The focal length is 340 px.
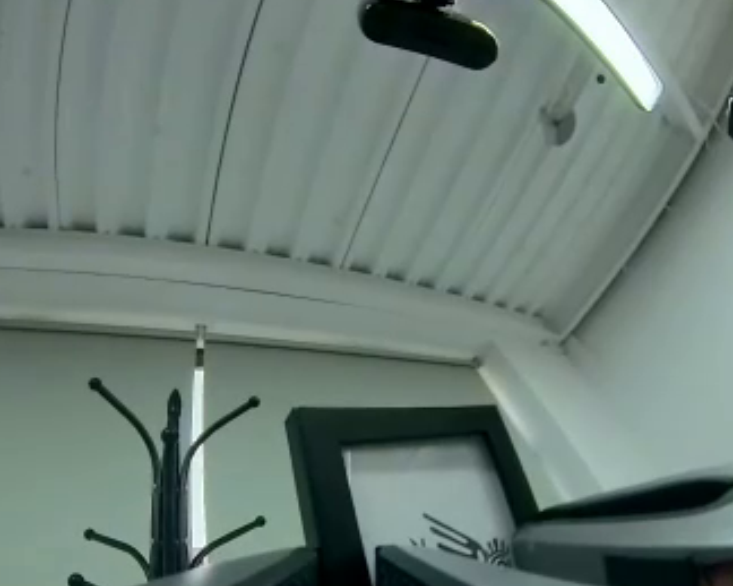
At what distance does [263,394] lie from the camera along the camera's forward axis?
1.261m

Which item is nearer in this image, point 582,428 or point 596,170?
point 582,428

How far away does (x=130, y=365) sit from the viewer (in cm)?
111.1

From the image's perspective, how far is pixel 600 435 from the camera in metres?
1.685

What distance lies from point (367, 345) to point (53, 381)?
1.407 metres

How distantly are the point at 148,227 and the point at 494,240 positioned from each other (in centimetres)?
184.4

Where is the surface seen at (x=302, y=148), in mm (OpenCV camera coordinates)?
(-262, -626, 1441)

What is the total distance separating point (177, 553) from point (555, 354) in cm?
266.3

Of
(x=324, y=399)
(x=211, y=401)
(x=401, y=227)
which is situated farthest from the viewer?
(x=401, y=227)

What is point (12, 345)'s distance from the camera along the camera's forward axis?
36.59 inches

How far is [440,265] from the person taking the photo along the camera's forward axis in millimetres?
2027

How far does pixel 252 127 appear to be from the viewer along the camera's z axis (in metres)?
1.330

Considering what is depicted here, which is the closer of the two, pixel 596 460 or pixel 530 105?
pixel 596 460

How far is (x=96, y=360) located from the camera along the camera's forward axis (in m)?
1.058

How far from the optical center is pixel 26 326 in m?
1.019

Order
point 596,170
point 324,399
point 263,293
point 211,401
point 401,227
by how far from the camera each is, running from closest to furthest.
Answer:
point 211,401 → point 324,399 → point 263,293 → point 401,227 → point 596,170

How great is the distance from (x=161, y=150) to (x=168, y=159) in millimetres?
46

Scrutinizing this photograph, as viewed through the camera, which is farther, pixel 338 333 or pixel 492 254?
pixel 492 254

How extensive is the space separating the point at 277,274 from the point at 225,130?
662 mm

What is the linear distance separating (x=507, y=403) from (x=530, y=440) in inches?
9.99

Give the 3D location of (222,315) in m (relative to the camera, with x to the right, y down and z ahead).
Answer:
(-0.625, 0.084, 1.415)

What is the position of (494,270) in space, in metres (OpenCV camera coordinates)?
(0.815, -0.161, 2.182)

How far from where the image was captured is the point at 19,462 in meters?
0.619
